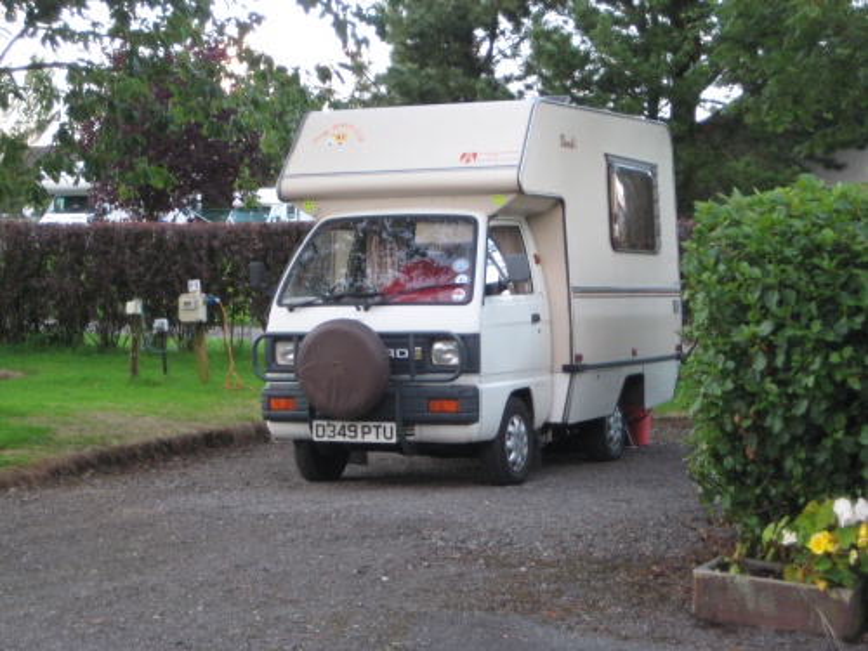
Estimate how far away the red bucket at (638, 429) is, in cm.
1374.2
